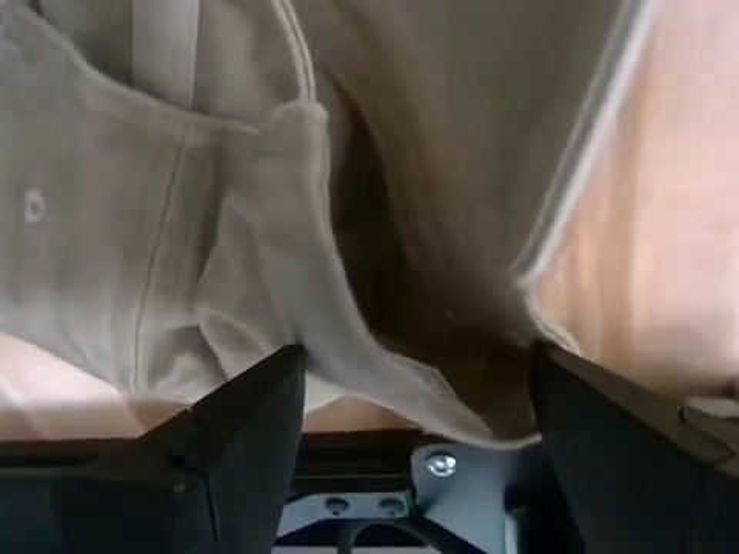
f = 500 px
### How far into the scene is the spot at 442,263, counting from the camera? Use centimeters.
Maybe 12.3 cm.

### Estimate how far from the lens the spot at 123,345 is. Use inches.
Estimated at 5.6 in.

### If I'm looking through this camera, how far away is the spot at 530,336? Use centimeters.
Roughly 11.4 cm.

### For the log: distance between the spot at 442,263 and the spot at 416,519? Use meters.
Approximately 0.109 m.

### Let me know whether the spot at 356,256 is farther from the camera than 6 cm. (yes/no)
Yes

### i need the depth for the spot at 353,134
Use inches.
Close to 4.7 in.

